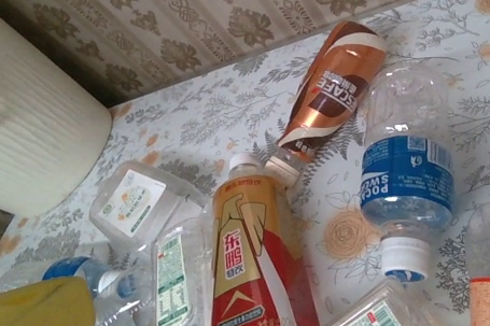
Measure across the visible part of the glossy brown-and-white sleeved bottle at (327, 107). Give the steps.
True size ≈ 5.4 cm
Edges: (298, 89), (348, 120)
Apparent size = √((348 − 298)² + (120 − 89)²) = 59 px
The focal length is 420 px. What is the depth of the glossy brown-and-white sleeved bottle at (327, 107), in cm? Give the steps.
Distance from the camera = focal length × true size ÷ apparent size = 420 × 5.4 ÷ 59 = 38.4 cm
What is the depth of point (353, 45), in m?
0.383
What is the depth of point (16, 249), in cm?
62.9
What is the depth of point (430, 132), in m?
0.295
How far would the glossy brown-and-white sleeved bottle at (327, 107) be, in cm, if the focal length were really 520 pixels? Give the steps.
Distance from the camera = focal length × true size ÷ apparent size = 520 × 5.4 ÷ 59 = 47.6 cm
